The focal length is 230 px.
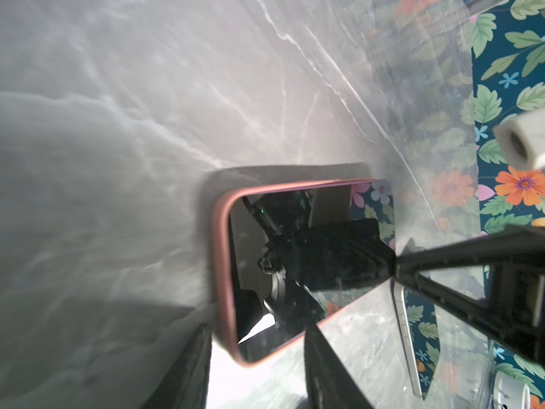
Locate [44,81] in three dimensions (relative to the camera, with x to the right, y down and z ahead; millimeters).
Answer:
(-68, -34, 64)

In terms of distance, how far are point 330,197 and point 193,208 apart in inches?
3.18

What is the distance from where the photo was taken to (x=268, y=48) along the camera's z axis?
0.12 meters

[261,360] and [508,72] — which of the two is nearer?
[261,360]

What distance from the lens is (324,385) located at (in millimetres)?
69

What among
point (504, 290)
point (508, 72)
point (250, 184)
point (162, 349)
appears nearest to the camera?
point (162, 349)

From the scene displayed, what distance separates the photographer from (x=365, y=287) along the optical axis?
0.16 metres

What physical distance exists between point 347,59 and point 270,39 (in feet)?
0.26

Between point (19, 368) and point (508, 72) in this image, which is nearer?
point (19, 368)

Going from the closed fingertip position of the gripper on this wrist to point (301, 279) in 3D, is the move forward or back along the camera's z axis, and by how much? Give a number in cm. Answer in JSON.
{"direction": "forward", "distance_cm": 2.7}

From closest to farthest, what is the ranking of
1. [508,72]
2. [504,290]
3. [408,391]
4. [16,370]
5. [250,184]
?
1. [16,370]
2. [250,184]
3. [504,290]
4. [408,391]
5. [508,72]

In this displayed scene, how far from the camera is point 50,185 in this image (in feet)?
0.21

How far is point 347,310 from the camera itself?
0.560ft

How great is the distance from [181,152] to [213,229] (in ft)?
0.11

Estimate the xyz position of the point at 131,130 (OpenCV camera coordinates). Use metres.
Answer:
(-0.051, -0.025, 0.080)

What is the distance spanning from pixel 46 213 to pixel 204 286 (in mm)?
59

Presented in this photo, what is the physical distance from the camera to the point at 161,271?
3.35 inches

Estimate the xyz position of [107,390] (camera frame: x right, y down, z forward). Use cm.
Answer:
(-5.6, 5.9, 7.2)

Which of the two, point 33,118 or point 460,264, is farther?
point 460,264

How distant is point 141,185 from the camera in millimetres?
81

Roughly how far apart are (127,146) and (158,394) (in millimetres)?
74

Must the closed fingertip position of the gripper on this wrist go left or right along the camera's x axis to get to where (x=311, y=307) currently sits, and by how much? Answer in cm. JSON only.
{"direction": "right", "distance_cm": 2.7}

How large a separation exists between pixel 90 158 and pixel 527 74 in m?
0.75

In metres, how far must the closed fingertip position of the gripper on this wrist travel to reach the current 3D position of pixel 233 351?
0.01

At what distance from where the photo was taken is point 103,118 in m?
0.07

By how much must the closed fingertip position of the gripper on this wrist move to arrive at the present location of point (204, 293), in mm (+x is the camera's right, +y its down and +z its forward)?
(-23, -16, 3)

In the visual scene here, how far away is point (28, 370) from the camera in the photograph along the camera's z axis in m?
0.06
